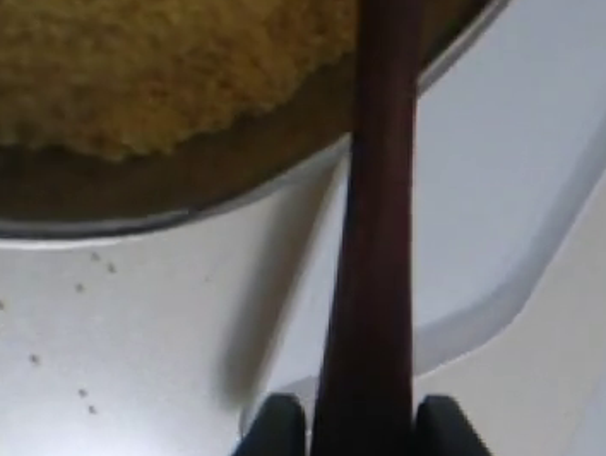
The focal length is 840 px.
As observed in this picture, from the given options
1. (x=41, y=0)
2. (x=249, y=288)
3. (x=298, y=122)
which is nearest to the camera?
(x=41, y=0)

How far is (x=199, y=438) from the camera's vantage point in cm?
29.7

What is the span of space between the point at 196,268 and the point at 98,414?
52 mm

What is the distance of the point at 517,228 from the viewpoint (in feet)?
1.248

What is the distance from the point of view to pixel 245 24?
118 mm

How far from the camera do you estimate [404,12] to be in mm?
106

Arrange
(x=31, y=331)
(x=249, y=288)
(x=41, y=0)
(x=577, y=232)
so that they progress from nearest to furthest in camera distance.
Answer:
1. (x=41, y=0)
2. (x=31, y=331)
3. (x=249, y=288)
4. (x=577, y=232)

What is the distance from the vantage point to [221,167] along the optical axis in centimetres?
11.9

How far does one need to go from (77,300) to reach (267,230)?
0.197 feet

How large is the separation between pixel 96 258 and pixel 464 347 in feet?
0.800

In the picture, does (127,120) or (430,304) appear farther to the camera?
(430,304)

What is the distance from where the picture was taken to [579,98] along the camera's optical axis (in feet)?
1.108

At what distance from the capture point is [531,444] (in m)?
0.691

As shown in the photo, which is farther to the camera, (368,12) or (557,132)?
(557,132)

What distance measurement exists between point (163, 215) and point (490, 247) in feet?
0.918

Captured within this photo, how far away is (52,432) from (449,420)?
0.160 m

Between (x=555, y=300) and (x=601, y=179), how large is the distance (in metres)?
0.126

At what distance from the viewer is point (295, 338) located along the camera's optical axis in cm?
29.2

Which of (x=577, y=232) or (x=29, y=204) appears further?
(x=577, y=232)

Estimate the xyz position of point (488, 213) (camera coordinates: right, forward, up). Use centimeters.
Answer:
(7.7, 34.7, 0.6)

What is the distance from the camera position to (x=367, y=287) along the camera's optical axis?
0.104 meters

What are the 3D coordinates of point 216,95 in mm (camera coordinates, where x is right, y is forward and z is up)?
(-12, 120, 19)

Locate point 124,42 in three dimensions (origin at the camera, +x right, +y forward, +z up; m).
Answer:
(-0.022, 0.105, 0.022)
